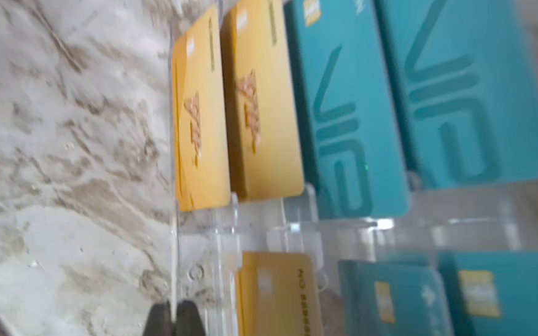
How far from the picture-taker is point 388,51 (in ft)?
0.513

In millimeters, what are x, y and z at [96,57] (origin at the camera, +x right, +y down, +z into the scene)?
(-100, -59, 221)

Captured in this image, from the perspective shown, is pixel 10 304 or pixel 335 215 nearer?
pixel 335 215

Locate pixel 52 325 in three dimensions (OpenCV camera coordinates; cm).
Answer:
(-10.8, 7.3, 20.2)

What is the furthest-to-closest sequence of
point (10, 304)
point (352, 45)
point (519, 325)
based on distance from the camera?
point (10, 304), point (352, 45), point (519, 325)

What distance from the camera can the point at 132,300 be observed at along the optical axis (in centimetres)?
20.9

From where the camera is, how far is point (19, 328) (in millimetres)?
199

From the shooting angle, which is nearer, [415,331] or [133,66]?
[415,331]

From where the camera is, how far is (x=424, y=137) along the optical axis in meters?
0.150

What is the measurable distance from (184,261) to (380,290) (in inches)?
3.96

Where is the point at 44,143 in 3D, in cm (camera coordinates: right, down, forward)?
(-12.5, -1.1, 21.1)

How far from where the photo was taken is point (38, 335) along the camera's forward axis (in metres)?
0.201

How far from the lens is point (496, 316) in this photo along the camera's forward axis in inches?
5.29

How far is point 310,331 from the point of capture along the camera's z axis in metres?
0.153

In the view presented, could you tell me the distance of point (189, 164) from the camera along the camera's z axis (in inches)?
7.86

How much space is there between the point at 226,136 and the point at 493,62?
0.092 meters

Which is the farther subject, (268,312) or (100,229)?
(100,229)

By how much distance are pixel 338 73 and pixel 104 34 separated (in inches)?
5.63

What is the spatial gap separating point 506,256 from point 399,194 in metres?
0.028

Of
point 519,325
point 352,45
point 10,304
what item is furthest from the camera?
point 10,304

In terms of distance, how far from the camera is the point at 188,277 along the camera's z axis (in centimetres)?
21.4

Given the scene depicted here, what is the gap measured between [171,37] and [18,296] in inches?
6.03

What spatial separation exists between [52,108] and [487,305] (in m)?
0.205
